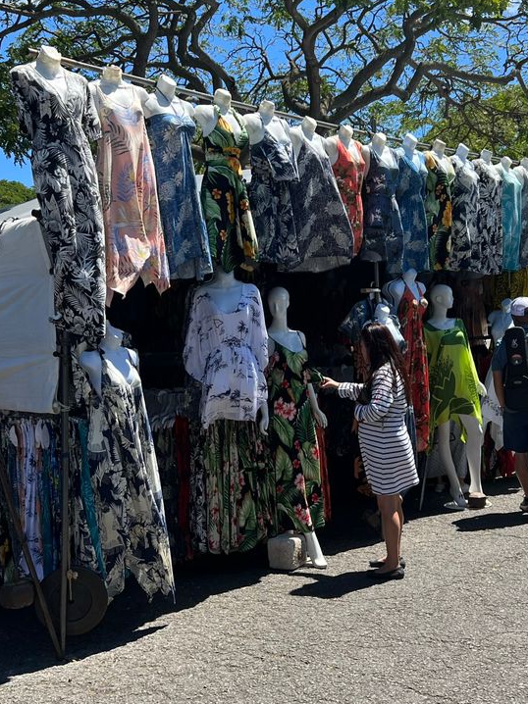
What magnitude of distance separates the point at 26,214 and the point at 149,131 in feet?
2.88

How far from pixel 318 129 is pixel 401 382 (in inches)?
109

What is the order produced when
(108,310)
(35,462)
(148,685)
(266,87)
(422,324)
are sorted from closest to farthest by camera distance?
1. (148,685)
2. (35,462)
3. (108,310)
4. (422,324)
5. (266,87)

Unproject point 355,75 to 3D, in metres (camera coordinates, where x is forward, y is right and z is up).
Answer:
(17.47, 1.62, 4.86)

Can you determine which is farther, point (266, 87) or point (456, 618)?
point (266, 87)

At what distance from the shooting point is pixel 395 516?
19.8ft

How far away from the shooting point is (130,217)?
213 inches

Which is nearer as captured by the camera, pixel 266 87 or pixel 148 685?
pixel 148 685

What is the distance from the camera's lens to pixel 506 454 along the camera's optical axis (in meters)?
9.23

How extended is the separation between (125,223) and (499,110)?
14172mm

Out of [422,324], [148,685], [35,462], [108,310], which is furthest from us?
[422,324]

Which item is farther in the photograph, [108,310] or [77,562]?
[108,310]

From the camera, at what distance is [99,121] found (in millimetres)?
5350

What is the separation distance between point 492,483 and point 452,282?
1.96 m

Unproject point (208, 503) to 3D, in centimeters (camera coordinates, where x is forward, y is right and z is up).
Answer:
(636, -36, -98)

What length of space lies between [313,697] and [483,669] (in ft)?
2.65

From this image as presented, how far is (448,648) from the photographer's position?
474cm

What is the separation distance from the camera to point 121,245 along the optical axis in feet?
17.7

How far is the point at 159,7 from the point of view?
16056 millimetres

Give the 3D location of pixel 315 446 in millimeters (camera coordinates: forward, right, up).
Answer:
(6565, 345, -634)

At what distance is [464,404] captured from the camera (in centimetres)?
813

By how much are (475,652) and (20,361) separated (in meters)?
2.84

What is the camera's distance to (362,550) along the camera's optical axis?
710 centimetres
